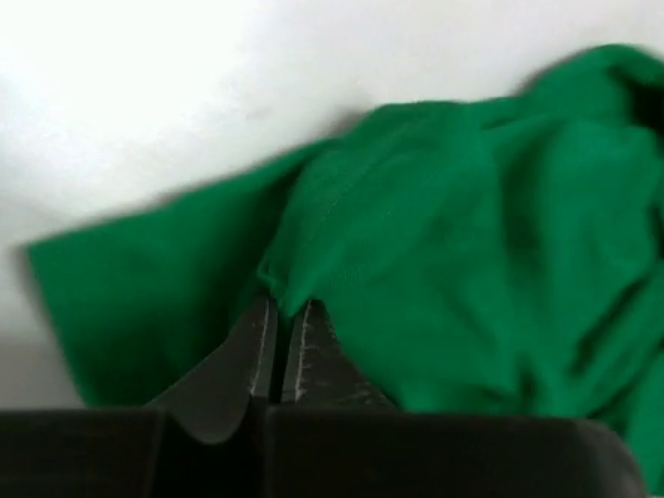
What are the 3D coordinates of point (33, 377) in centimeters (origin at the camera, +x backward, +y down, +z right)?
(-14.2, 3.2, -7.4)

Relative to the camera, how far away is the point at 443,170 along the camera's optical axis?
19.7 cm

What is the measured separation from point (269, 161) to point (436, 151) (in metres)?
0.057

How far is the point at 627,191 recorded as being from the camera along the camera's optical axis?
276 mm

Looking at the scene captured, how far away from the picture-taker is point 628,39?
0.894 feet

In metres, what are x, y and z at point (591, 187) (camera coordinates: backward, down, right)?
(-0.257, -0.027, 0.113)

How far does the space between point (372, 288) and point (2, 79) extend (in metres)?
0.121

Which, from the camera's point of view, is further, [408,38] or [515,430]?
[408,38]

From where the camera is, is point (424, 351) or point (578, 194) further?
point (578, 194)

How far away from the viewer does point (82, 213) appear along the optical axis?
141mm

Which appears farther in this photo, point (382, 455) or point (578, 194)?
point (578, 194)

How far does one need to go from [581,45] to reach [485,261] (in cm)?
10.7

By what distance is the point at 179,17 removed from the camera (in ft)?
0.474

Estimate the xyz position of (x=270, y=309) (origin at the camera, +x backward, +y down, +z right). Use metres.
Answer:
(-0.131, 0.013, -0.014)

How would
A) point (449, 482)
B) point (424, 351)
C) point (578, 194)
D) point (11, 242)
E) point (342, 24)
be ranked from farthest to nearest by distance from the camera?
point (578, 194) > point (424, 351) > point (342, 24) > point (11, 242) > point (449, 482)

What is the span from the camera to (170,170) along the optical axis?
0.152 m

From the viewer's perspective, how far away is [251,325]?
119 mm

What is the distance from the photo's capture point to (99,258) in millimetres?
143

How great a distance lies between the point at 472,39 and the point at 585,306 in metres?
0.135

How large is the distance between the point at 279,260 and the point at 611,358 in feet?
0.652

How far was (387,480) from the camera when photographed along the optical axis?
3.1 centimetres

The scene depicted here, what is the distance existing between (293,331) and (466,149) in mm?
114

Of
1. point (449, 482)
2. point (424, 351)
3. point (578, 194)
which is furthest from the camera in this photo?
point (578, 194)
